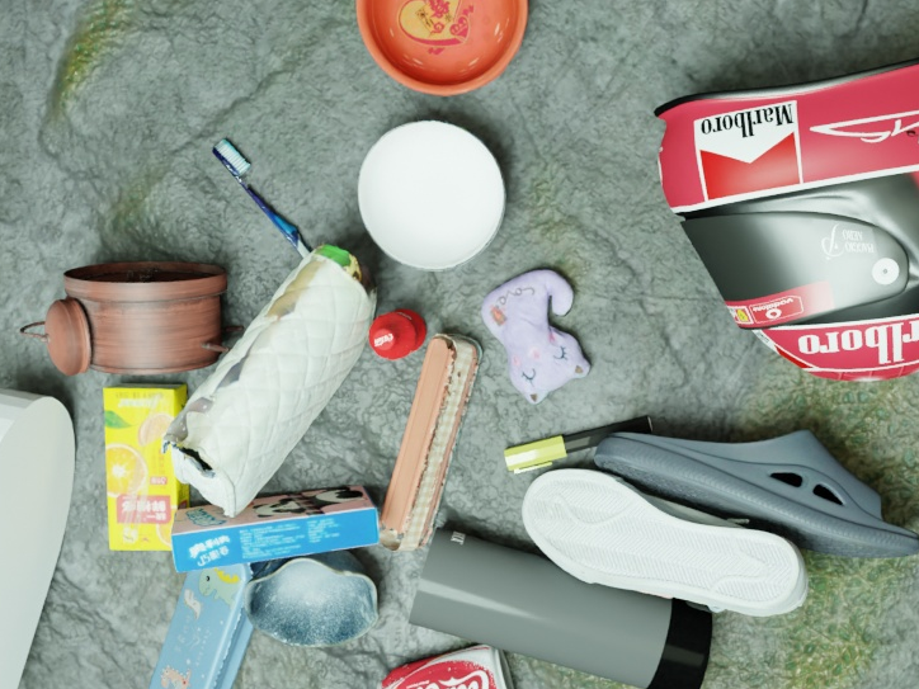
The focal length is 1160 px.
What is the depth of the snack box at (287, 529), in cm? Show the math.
Edges: (171, 542), (378, 512)
Actual size across the view ≈ 16.5 cm
Apparent size = √((378 - 171)² + (542 - 512)²) = 209 px
Depth = focal length × actual size / apparent size = 1160 × 16.5 / 209 = 91.6 cm
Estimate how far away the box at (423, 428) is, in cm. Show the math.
Edges: (458, 334), (399, 550)
Actual size across the view ≈ 18.5 cm
Apparent size = √((458 - 399)² + (550 - 334)²) = 224 px
Depth = focal length × actual size / apparent size = 1160 × 18.5 / 224 = 95.8 cm
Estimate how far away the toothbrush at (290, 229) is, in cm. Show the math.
Edges: (212, 146), (371, 294)
Actual size across the view ≈ 17.5 cm
Apparent size = √((371 - 212)² + (294 - 146)²) = 217 px
Depth = focal length × actual size / apparent size = 1160 × 17.5 / 217 = 93.5 cm
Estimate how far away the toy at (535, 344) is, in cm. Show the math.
Edges: (515, 277), (564, 385)
Actual size across the view ≈ 9.6 cm
Apparent size = √((564 - 515)² + (385 - 277)²) = 119 px
Depth = focal length × actual size / apparent size = 1160 × 9.6 / 119 = 93.6 cm
